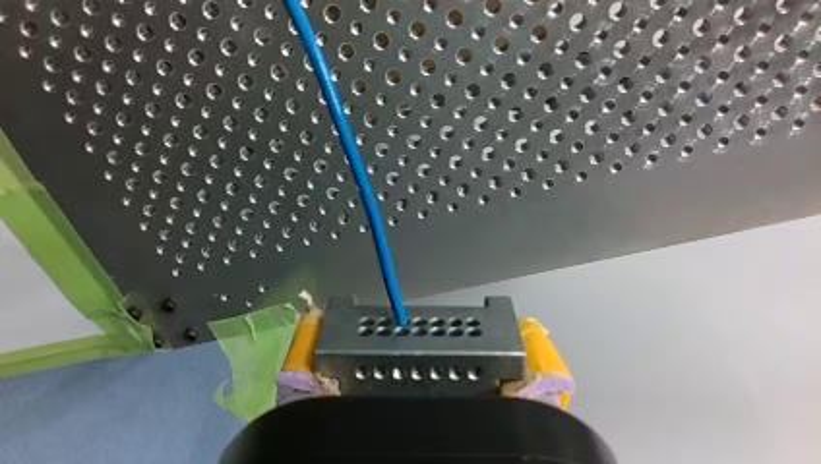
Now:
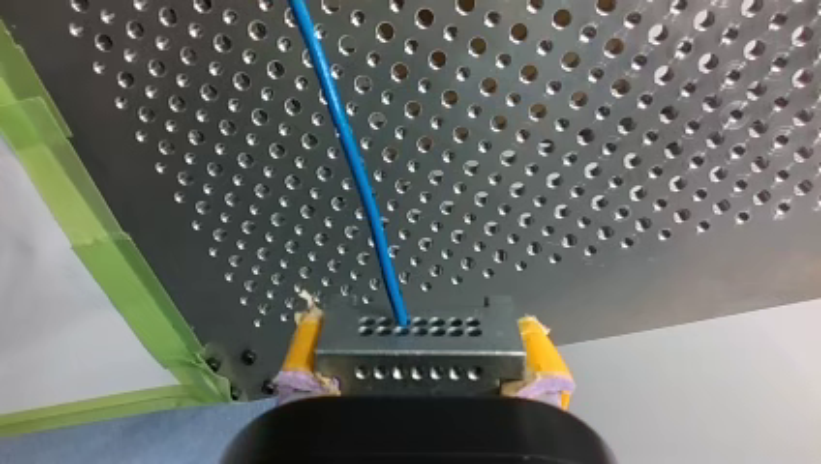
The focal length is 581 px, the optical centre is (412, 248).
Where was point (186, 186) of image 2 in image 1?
[97, 136]
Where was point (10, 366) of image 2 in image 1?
out of view
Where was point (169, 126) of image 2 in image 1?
[76, 76]
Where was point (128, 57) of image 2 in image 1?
[30, 6]
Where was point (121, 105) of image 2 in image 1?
[25, 54]
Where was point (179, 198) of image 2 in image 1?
[90, 148]
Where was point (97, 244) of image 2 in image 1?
[11, 195]
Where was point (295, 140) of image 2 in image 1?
[200, 90]
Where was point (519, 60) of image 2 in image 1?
[409, 17]
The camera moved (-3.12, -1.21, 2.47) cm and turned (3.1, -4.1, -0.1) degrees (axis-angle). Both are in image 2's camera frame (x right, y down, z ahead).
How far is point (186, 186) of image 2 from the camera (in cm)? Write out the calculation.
In image 1: (97, 136)
Lens distortion: small
With the camera's turn undone = (97, 136) rotated by (-3.1, 4.1, 0.1) degrees = (151, 171)
Shift in x = 151 − 186 = -35 px
Pixels from centre = 151 − 412 = -261 px
Depth = (focal length × move right − pixels from centre × move ahead) / shift = (581 × (-3.12) − (-261) × 2.47) / (-35) = (-1812.72 − (-644.67)) / (-35) = -1168.05 / (-35) = 33.4 cm
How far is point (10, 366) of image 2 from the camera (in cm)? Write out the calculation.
In image 1: out of view, so can't triangulate
Depth by eye ≈ 45.2 cm
